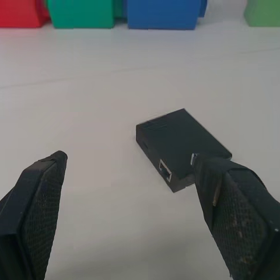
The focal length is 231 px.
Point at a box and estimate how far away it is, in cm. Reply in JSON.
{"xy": [180, 148], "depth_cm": 16.5}
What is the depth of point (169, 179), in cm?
15.9
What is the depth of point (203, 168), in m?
0.089
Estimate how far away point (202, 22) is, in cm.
36.3
